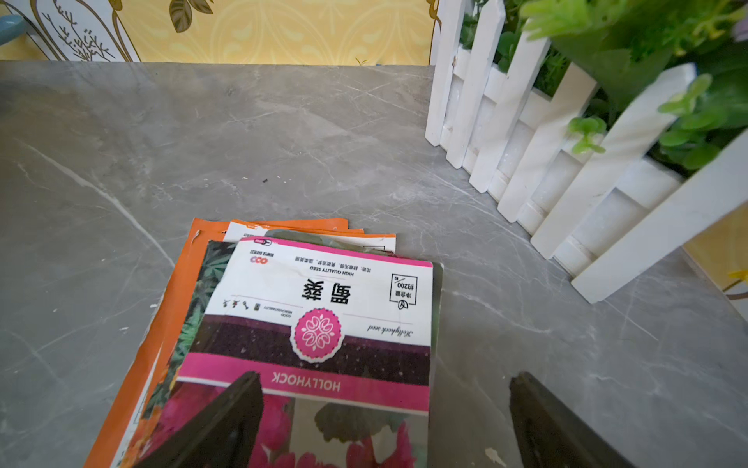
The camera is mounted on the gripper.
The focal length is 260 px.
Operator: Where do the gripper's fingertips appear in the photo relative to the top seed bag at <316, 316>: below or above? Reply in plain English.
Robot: The gripper's fingertips appear below the top seed bag at <316, 316> in the photo.
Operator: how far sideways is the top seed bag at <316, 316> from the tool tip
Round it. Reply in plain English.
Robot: 4 centimeters left to line up with the top seed bag at <316, 316>.
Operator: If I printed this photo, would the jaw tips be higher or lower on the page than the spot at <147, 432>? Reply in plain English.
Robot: The jaw tips are higher in the photo.
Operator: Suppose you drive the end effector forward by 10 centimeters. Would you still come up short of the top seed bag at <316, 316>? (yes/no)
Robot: No.
